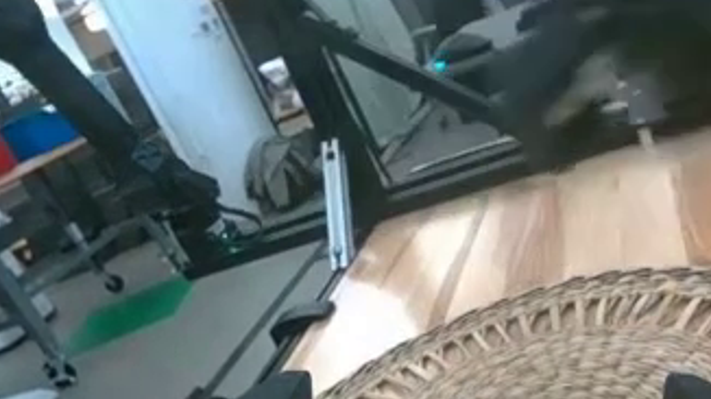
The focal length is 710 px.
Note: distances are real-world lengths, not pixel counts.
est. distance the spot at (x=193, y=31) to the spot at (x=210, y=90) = 0.29 meters
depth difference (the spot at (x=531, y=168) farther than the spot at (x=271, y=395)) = 0.66 meters
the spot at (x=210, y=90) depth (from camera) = 3.73 meters
